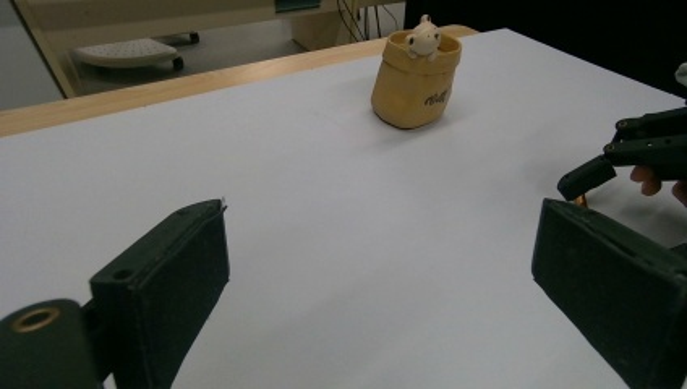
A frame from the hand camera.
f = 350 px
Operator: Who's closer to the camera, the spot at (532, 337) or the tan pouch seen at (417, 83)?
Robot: The spot at (532, 337)
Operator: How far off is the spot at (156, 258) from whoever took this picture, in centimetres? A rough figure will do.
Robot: 7 centimetres
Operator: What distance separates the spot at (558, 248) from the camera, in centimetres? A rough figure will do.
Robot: 9 centimetres
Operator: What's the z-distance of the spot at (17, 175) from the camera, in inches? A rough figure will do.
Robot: 11 inches
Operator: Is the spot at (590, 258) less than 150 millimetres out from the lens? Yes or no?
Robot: Yes
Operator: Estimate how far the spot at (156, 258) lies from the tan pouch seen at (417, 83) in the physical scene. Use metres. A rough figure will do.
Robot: 0.31 metres
